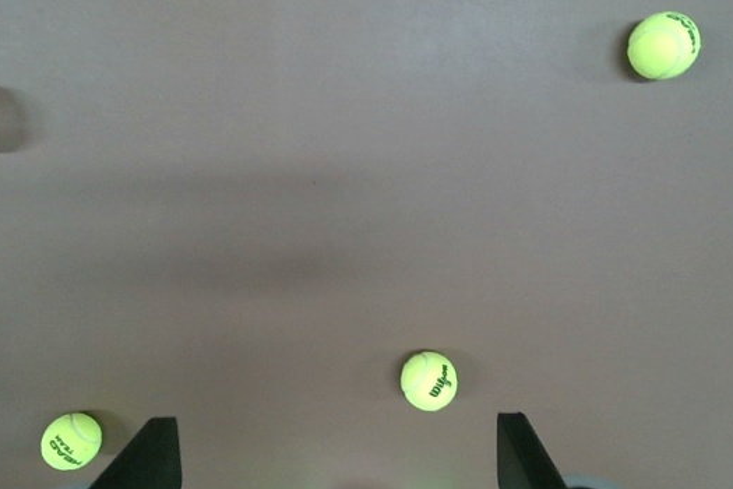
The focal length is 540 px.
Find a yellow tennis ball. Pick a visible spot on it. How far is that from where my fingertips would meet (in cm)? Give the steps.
Where the fingertips would meet: at (339, 422), depth ≈ 16.4 cm
Yellow tennis ball: at (665, 42), depth ≈ 53.7 cm
Ahead = object depth - fingertip depth = 53.7 - 16.4 = 37.3 cm
Right of the fingertips ≈ 30.2 cm
Down from the fingertips ≈ -24.3 cm
Total distance = √(ahead² + right² + down²) = √(37.3² + 30.2² + (-24.3)²) = 53.8 cm
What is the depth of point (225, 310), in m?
0.68
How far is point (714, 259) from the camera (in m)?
0.65
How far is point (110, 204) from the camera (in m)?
0.65
